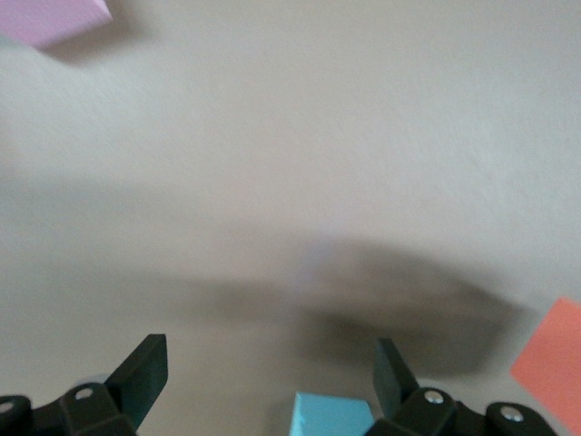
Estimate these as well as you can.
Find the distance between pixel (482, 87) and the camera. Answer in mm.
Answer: 260 mm
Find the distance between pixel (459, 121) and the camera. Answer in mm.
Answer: 263 mm
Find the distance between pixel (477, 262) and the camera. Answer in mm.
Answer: 279 mm
